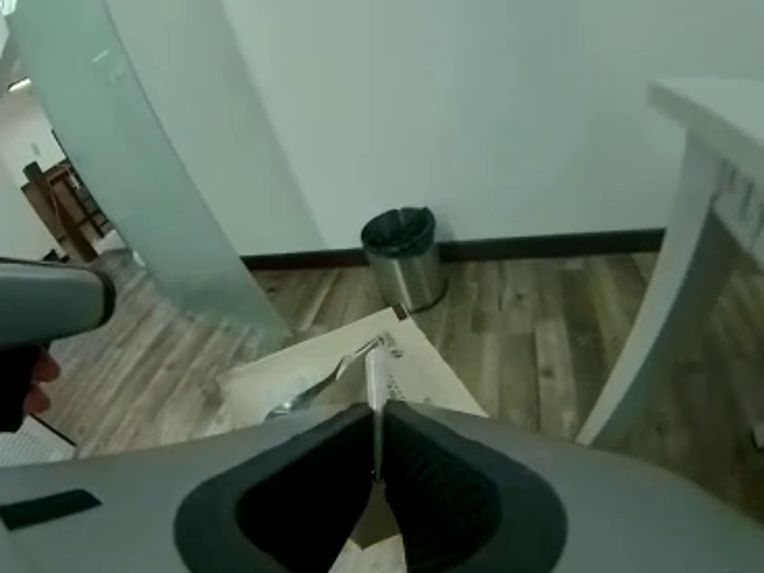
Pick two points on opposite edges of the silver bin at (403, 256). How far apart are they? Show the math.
Actual size ≈ 22.0 cm
Edges: (371, 267), (438, 256)
Size in the image = √((438 − 371)² + (267 − 256)²) = 68 px
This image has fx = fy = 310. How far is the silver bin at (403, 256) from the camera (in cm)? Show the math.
Distance from the camera = focal length × actual size ÷ size in the image = 310 × 22.0 ÷ 68 = 100.3 cm
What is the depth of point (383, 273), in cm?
101.2
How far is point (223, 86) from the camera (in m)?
1.004
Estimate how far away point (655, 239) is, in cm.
93.2
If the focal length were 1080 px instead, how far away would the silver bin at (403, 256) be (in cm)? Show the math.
Distance from the camera = focal length × actual size ÷ size in the image = 1080 × 22.0 ÷ 68 = 349.4 cm
